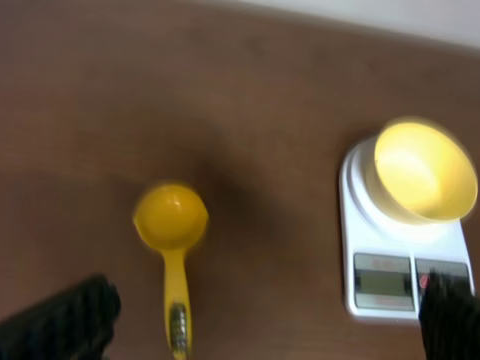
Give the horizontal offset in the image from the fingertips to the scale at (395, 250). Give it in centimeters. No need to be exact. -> 14 centimeters to the right, more or less.
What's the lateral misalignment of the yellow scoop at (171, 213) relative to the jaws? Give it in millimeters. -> 99 millimeters to the left to line up with the yellow scoop at (171, 213).
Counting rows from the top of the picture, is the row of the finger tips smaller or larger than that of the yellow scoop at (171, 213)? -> The row number is larger for the finger tips.
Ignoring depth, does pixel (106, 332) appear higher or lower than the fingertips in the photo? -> Pixel (106, 332) is lower in the photo.
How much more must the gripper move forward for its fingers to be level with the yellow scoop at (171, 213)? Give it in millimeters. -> Roughly 201 millimeters ahead of the tips.
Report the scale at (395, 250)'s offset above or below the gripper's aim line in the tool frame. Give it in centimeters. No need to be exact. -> In the end effector's frame, the vertical correction needed to align with the scale at (395, 250) is 15 centimeters down.
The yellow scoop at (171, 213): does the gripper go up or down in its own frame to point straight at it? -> For pointing at the yellow scoop at (171, 213), the required vertical shift in gripper coordinates is down.
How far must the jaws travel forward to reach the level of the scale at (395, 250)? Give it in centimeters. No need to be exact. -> Still 22 centimeters.
